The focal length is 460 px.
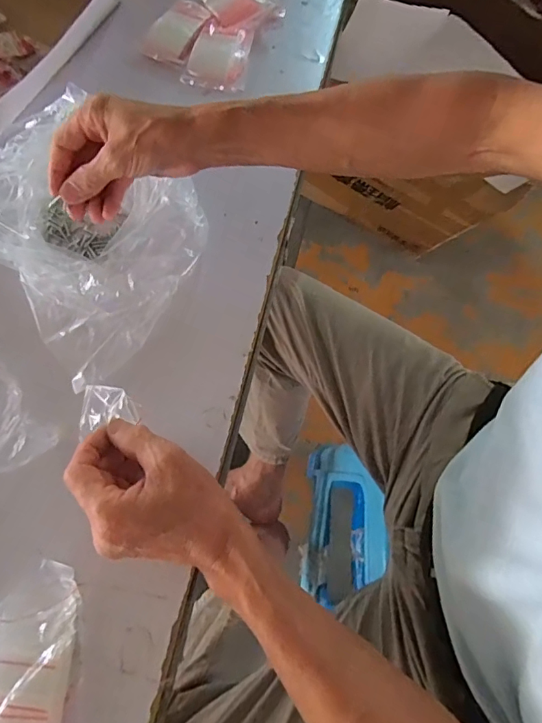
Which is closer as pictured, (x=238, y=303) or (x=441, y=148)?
(x=441, y=148)

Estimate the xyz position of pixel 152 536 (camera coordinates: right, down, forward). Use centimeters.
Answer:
(-7.7, 11.2, 30.9)

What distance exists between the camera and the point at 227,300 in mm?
469

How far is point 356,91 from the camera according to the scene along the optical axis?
0.336 metres

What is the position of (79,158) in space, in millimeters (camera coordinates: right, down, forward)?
(-162, -172, 366)

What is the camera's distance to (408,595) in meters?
0.454

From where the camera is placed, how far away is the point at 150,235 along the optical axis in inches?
16.56

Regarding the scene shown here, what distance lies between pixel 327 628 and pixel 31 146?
478mm

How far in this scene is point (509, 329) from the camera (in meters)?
1.330

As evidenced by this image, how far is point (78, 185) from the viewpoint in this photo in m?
0.362

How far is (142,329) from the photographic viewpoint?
42.3cm

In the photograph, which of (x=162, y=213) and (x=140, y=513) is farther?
(x=162, y=213)

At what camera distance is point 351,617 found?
1.710 ft

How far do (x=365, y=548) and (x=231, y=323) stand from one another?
39.7 cm

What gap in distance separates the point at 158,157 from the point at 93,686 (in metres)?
0.392

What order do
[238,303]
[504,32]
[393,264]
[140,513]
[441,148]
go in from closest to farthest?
[140,513] < [441,148] < [238,303] < [504,32] < [393,264]

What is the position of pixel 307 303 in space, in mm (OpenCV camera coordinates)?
(51, -83, 636)

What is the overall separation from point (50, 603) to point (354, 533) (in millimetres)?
454

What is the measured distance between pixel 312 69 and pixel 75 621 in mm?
619

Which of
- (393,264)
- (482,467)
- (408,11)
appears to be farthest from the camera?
(393,264)

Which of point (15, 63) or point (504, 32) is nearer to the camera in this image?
point (15, 63)

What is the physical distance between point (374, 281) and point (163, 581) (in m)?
1.069

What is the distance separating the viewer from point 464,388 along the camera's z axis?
0.522 meters
